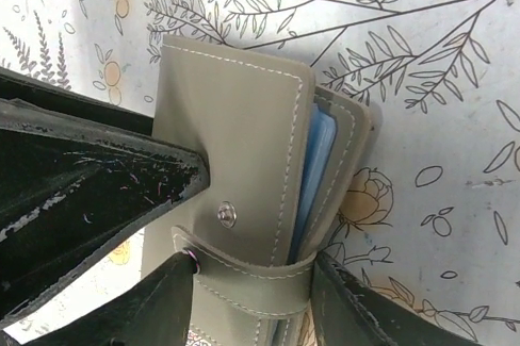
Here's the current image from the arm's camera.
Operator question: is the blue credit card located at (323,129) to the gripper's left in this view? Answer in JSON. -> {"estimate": false}
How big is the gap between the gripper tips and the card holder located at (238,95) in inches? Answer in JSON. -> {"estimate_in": 2.1}
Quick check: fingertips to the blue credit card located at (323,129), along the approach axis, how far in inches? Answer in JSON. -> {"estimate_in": 0.7}
